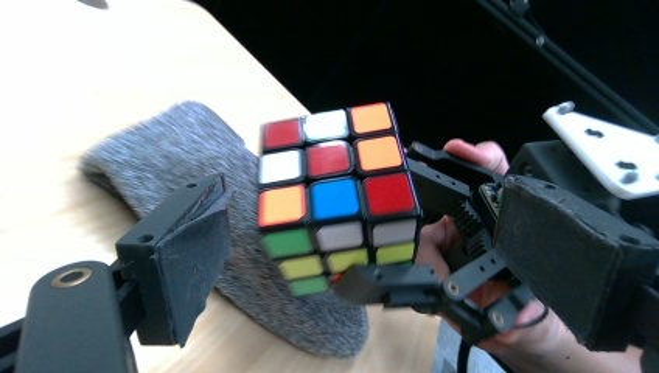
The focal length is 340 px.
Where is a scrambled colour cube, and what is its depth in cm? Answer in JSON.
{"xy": [338, 193], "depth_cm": 12.5}
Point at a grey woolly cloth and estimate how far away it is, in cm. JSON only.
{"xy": [177, 156], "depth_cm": 19.9}
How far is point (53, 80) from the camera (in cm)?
24.6
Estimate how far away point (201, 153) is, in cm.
20.1
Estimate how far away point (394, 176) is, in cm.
12.8
